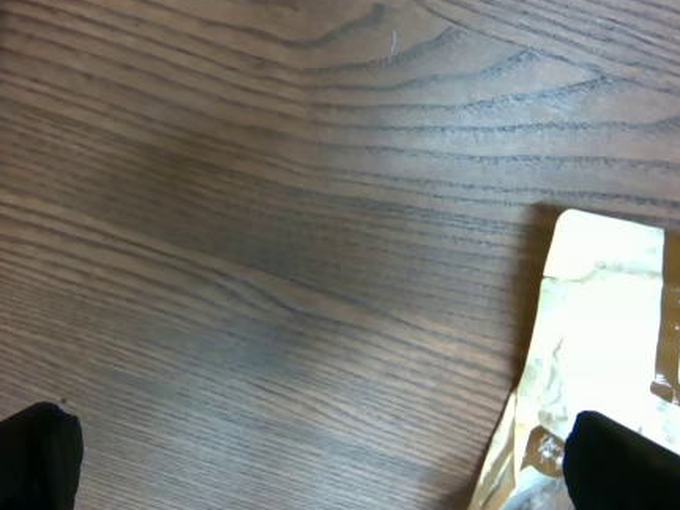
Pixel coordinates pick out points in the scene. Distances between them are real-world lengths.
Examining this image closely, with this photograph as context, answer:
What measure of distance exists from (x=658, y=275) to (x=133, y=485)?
0.867ft

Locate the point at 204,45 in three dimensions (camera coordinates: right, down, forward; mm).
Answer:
(-57, -88, 211)

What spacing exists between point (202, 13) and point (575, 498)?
0.684ft

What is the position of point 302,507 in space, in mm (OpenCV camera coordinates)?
(-20, 130, 263)

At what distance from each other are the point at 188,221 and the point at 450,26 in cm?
13.8

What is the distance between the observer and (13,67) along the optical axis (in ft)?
0.702

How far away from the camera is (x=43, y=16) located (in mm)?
209

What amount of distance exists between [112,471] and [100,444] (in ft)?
0.054

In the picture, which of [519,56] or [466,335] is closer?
[519,56]

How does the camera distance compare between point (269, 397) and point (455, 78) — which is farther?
point (269, 397)

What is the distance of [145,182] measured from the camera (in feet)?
0.736

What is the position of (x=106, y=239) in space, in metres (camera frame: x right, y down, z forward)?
(-0.108, -0.007, 0.231)

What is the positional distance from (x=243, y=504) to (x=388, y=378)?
0.340ft

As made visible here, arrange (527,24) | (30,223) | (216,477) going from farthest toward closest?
(216,477), (30,223), (527,24)

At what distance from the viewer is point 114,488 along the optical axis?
26.4 centimetres

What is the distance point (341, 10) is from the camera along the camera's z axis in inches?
8.14

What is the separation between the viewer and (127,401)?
0.822 feet

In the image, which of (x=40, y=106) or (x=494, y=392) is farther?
(x=494, y=392)

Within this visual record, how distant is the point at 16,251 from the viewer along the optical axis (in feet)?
0.766

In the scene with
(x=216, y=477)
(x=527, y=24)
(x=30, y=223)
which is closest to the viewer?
(x=527, y=24)

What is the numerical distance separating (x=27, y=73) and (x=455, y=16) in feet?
0.599

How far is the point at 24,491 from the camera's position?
0.081m

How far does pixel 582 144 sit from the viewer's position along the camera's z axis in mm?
217
